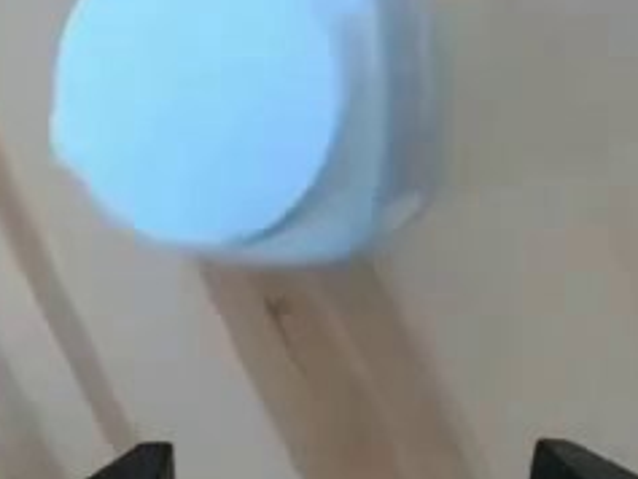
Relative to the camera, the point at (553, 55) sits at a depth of 17.5 cm.
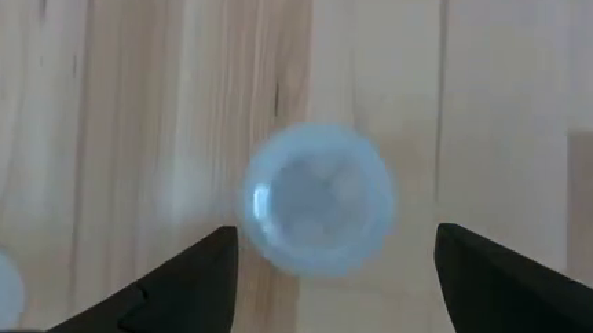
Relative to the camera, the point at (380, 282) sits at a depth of 14.6 cm.
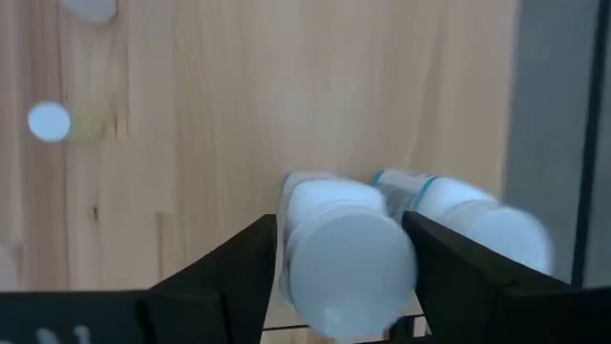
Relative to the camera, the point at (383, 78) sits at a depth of 17.2 cm.
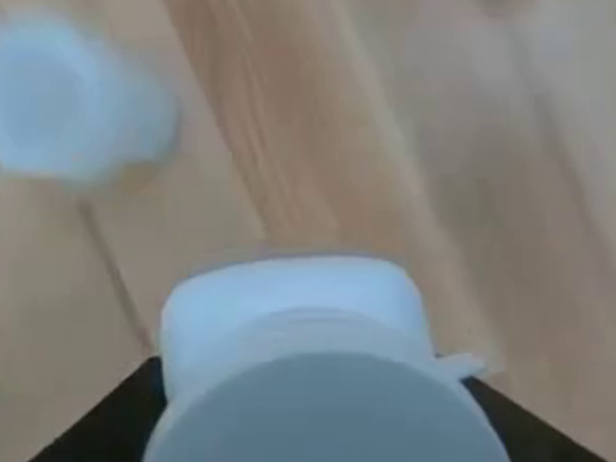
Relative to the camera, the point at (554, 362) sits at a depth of 19.4 cm.
